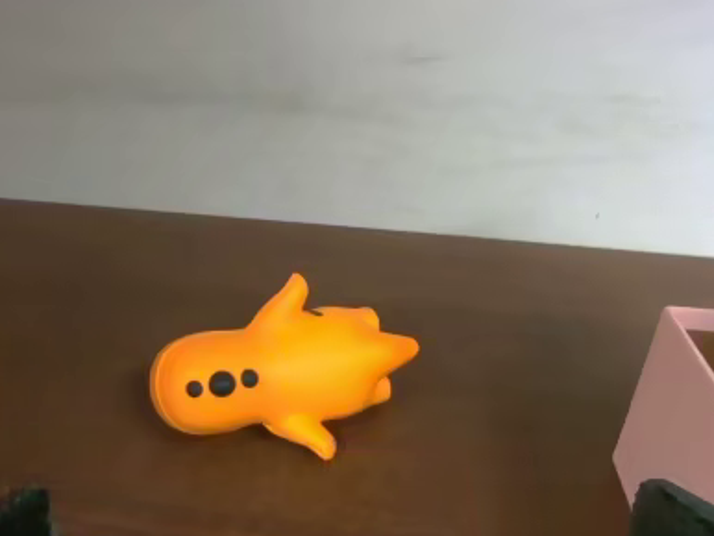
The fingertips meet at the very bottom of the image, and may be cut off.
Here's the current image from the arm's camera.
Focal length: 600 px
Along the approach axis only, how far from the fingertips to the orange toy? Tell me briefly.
Approx. 20.2 centimetres.

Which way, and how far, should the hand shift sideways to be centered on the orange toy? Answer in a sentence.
I'd say 3.3 centimetres left.

